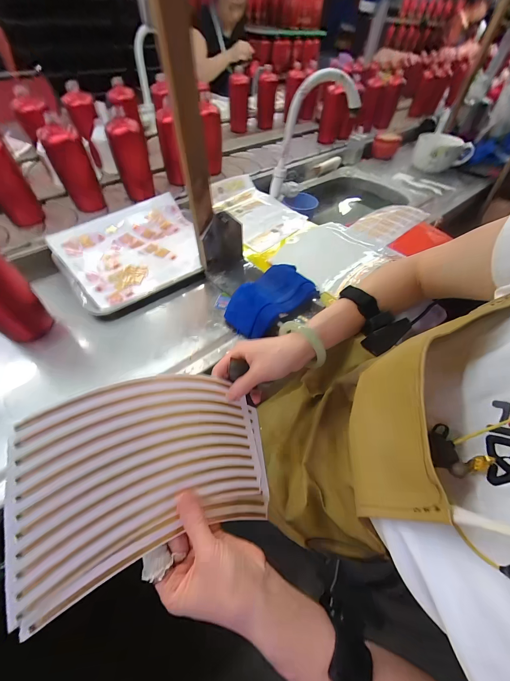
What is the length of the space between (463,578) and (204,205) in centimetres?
53.7

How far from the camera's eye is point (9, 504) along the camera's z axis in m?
0.195

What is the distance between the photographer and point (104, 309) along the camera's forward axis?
0.475 meters

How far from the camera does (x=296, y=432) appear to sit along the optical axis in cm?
46.2

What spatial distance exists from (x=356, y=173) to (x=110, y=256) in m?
0.949

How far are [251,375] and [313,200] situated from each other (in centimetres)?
70.6

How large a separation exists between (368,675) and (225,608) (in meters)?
0.135

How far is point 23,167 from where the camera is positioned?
80.3 centimetres

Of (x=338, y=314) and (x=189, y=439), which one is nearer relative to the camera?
(x=189, y=439)

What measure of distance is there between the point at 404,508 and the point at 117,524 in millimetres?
237

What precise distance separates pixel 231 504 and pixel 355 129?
4.876ft

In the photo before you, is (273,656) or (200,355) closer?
(273,656)

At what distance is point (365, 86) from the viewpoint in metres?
1.105

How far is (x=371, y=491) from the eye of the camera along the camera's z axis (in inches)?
8.24

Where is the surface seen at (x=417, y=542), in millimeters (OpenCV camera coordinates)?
(112, 139, 176)

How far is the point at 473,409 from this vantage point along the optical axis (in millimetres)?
184

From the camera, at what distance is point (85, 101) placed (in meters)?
0.722

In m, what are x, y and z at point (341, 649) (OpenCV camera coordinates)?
(0.077, 0.274, 0.227)

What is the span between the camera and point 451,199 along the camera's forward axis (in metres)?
0.847

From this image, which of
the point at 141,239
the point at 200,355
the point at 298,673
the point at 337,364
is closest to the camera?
the point at 298,673

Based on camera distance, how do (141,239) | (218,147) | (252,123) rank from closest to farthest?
(141,239)
(218,147)
(252,123)

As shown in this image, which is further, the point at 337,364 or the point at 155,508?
the point at 337,364

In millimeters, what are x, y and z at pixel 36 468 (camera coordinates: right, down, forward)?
(-176, 103, 206)
